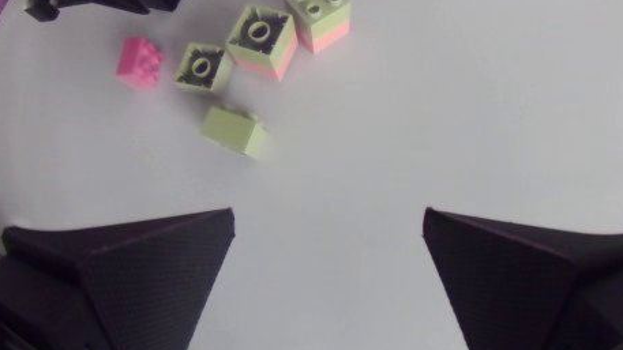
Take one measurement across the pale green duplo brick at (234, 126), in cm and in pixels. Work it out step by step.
True size ~ 2.1 cm
Edge pixels: (227, 148), (239, 114)
Apparent size = sqrt((239 - 227)**2 + (148 - 114)**2) = 36 px
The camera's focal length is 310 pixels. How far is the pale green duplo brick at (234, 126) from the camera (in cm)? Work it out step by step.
Distance = focal length * true size / apparent size = 310 * 2.1 / 36 = 18.1 cm
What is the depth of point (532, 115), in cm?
20.6
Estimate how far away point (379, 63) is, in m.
0.215
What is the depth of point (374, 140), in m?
0.203
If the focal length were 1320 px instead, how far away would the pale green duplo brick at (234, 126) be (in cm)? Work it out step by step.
Distance = focal length * true size / apparent size = 1320 * 2.1 / 36 = 77.0 cm
